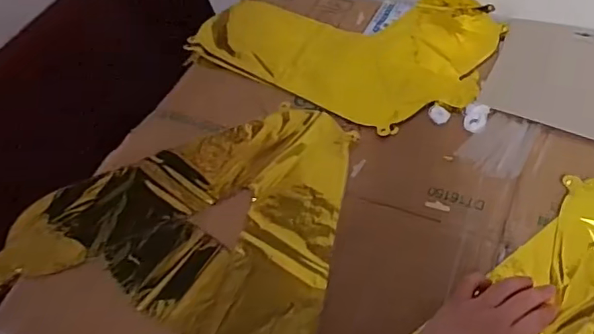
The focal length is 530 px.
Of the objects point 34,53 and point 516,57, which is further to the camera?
point 34,53

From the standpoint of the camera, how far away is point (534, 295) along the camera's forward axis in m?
0.485

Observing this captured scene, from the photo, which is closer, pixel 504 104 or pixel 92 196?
pixel 504 104

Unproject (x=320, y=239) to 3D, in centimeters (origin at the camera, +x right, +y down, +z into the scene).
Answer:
(2.9, 7.7, 58.4)

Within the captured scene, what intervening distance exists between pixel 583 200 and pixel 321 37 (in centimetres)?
42.6

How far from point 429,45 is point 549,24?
16.8 cm

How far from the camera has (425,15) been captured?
743 millimetres

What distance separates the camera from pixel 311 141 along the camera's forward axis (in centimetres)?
65.7

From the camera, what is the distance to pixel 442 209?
565mm

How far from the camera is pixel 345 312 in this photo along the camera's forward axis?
0.514 metres

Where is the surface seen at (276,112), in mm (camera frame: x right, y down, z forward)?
(-22, -70, 693)

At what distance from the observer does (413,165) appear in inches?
23.70

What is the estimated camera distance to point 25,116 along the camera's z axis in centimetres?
99.0

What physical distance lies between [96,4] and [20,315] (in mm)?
579

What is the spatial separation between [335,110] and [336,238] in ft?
0.585

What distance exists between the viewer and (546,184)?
549 mm

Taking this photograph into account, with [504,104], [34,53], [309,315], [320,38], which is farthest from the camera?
[34,53]

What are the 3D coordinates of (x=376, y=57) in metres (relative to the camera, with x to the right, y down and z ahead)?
(0.111, -0.152, 0.725)

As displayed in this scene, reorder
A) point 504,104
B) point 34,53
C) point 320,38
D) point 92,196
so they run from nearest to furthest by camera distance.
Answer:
1. point 504,104
2. point 92,196
3. point 320,38
4. point 34,53

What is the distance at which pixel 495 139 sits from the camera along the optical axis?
594mm

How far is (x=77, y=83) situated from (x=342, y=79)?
0.550 metres

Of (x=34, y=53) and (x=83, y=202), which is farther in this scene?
(x=34, y=53)

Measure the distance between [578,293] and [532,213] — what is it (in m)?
0.096
